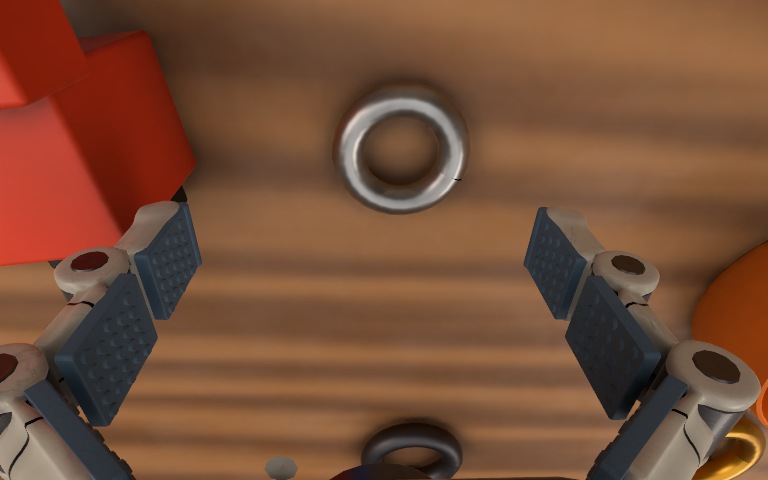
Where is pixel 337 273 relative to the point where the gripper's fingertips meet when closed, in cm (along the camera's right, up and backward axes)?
(-1.9, -2.0, -9.3)

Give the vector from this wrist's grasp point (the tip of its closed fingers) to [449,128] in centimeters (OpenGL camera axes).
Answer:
(3.2, 4.3, -3.6)

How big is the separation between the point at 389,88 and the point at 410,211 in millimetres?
55

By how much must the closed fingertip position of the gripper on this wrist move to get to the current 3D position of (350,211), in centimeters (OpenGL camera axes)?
(-1.1, 1.2, -7.2)

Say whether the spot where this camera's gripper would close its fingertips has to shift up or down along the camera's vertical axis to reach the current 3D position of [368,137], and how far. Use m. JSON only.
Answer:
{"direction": "up", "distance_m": 0.043}

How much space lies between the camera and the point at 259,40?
168 mm

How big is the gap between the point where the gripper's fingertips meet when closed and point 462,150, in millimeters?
67

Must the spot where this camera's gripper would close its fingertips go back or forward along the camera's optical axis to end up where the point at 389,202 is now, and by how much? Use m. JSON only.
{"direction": "forward", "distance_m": 0.055}

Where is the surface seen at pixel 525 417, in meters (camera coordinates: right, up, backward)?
(0.101, -0.127, -0.313)

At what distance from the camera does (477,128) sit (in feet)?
0.63

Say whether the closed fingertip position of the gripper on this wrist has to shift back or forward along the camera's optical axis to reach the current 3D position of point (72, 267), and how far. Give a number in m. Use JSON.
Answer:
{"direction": "back", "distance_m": 0.039}

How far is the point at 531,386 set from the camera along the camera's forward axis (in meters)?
0.29

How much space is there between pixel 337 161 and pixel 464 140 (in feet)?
0.18

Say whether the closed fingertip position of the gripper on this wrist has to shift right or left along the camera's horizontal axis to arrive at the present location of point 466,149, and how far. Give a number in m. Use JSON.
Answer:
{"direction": "right", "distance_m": 0.040}

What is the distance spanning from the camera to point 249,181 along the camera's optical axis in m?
0.20

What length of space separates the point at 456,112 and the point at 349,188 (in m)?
0.06

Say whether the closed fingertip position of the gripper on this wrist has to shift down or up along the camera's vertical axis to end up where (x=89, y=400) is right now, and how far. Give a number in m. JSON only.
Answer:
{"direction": "down", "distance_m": 0.034}

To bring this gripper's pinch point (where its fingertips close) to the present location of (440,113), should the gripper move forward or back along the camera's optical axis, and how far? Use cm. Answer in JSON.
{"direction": "forward", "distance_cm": 3.3}

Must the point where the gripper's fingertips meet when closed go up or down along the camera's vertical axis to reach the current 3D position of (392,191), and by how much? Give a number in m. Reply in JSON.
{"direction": "up", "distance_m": 0.019}

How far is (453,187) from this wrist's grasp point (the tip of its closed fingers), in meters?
0.07
